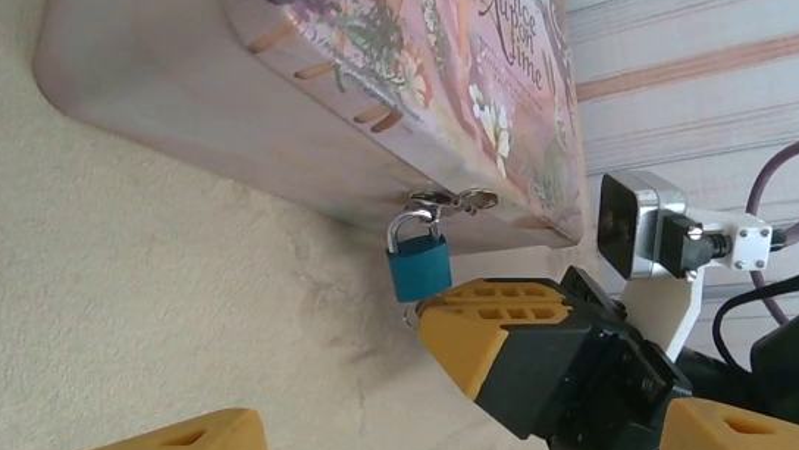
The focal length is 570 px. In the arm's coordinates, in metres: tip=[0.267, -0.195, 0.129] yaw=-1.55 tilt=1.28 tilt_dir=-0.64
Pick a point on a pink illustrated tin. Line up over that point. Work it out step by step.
Pink illustrated tin: at (357, 16)
Going straight down, the gripper lands at: (37, 433)
Error right in the picture ≈ -0.002 m
Error up in the picture ≈ 0.094 m
Picture right, in the arm's axes = (cos(yaw), sin(yaw)) = (cos(-1.55), sin(-1.55)) = (0.021, -1.000)
Picture up, in the arm's axes = (-sin(yaw), cos(yaw)) = (1.000, 0.021)
Move = error right × picture right + error up × picture up = -0.002 × (0.021, -1.000) + 0.094 × (1.000, 0.021) = (0.094, 0.004) m
New position = tip + move = (0.267, -0.195) + (0.094, 0.004) = (0.361, -0.191) m
Distance to move = √(0.094² + 0.004²) = 0.094 m
Already lined up (within 0.02 m)? 0.094 ≥ 0.02, so no
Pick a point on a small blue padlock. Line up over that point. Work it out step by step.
Small blue padlock: at (422, 265)
Going straight down, the gripper lands at: (37, 433)
Error right in the picture ≈ 0.102 m
Error up in the picture ≈ 0.067 m
Picture right, in the arm's axes = (cos(yaw), sin(yaw)) = (cos(-1.55), sin(-1.55)) = (0.021, -1.000)
Picture up, in the arm's axes = (-sin(yaw), cos(yaw)) = (1.000, 0.021)
Move = error right × picture right + error up × picture up = 0.102 × (0.021, -1.000) + 0.067 × (1.000, 0.021) = (0.069, -0.101) m
New position = tip + move = (0.267, -0.195) + (0.069, -0.101) = (0.336, -0.296) m
Distance to move = √(0.069² + (-0.101)²) = 0.122 m
Already lined up (within 0.02 m)? 0.122 ≥ 0.02, so no
